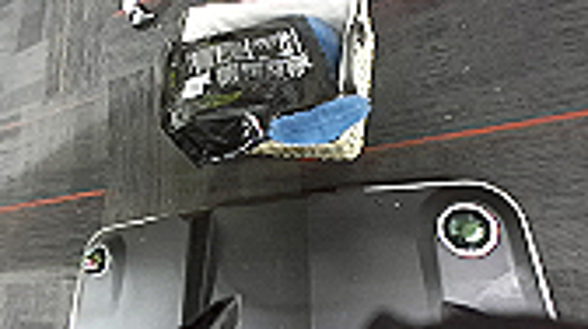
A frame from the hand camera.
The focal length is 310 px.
How far does the black bag lie from the point of view of this shot? Tell me briefly. 19.8 inches from the camera.
To pick up the black bag, how wide is it across? Tell me briefly. 10.9 inches or so.
